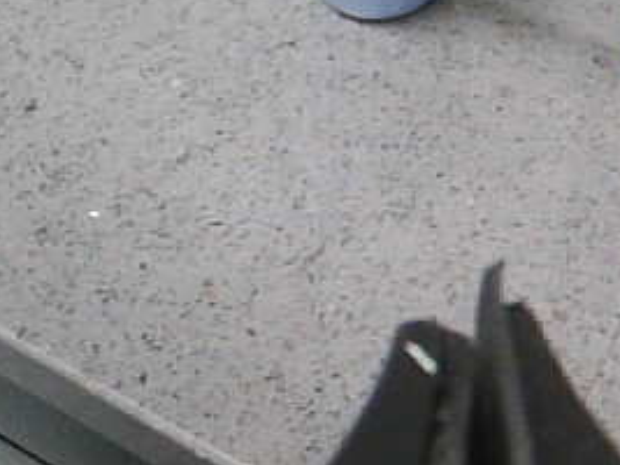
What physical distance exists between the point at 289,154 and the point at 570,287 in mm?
112

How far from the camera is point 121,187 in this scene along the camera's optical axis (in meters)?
0.414

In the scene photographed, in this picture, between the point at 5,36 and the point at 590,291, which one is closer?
the point at 590,291

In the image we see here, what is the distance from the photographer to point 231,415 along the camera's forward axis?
1.173 feet

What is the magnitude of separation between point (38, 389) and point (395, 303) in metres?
0.119

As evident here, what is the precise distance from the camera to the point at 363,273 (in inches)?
15.00

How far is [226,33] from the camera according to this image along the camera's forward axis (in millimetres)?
453

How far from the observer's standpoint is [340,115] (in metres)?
0.422

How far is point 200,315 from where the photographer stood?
379mm

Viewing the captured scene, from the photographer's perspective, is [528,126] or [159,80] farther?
[159,80]

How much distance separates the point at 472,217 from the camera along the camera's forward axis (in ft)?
1.275

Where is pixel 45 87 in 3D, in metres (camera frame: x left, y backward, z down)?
(0.099, -0.446, -0.056)

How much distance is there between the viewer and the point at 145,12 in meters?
0.465

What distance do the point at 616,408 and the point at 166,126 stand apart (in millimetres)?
190

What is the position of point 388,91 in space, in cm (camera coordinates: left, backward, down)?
(-2.9, -42.6, -5.2)

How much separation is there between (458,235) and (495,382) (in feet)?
0.949

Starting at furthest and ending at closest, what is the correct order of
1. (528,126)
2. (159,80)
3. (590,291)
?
(159,80) > (528,126) > (590,291)

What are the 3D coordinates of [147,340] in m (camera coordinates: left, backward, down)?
(0.050, -0.376, 0.033)

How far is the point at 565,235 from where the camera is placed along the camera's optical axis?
1.246 ft

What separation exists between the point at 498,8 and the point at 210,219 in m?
0.144

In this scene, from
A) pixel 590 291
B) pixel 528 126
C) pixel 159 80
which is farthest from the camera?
pixel 159 80

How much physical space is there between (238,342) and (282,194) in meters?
0.059
